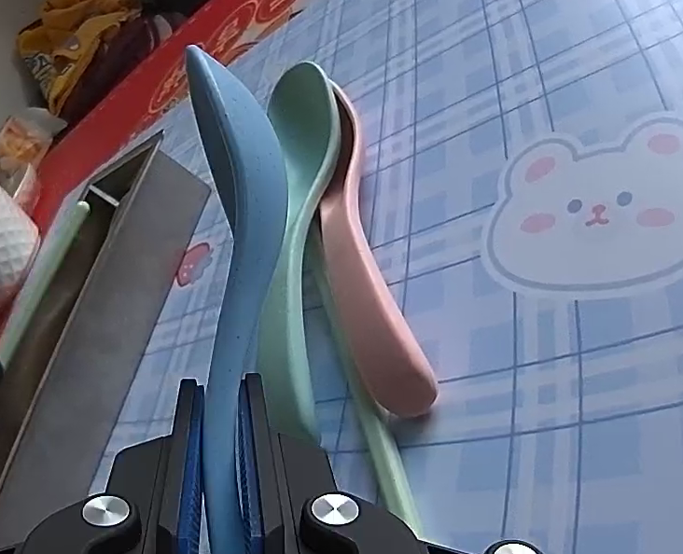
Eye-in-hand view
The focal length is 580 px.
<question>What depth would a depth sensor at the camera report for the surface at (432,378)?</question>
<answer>134 mm</answer>
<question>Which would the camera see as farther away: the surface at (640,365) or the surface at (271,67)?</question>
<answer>the surface at (271,67)</answer>
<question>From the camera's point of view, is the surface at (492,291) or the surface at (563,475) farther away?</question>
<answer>the surface at (492,291)</answer>
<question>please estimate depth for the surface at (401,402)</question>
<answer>137 mm</answer>
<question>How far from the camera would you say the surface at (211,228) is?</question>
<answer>271 mm</answer>
